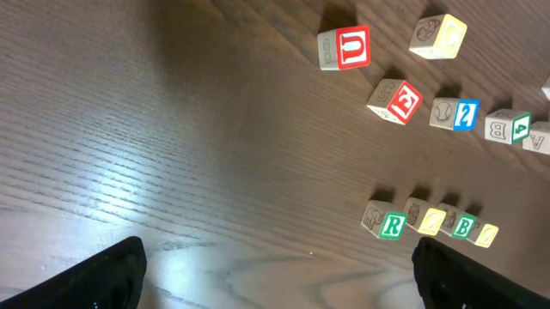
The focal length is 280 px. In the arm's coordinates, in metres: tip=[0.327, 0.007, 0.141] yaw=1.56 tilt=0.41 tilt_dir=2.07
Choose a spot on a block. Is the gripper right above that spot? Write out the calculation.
Block: at (345, 42)
Where the gripper would land: (211, 150)
Gap right in the image ≈ 0.101 m
Gap up in the image ≈ 0.086 m
Image right, in the arm's axes = (cos(yaw), sin(yaw)) = (cos(1.56), sin(1.56)) = (0.011, 1.000)
Image up, in the arm's axes = (-sin(yaw), cos(yaw)) = (-1.000, 0.011)
Move = gap right · image right + gap up · image up = 0.101 · (0.011, 1.000) + 0.086 · (-1.000, 0.011) = (-0.085, 0.102) m
Goal = tip + move = (0.327, 0.007) + (-0.085, 0.102) = (0.242, 0.109) m
Distance to move = √((-0.085)² + 0.102²) = 0.133 m
Lined up (within 0.02 m)? 0.133 ≥ 0.02, so no
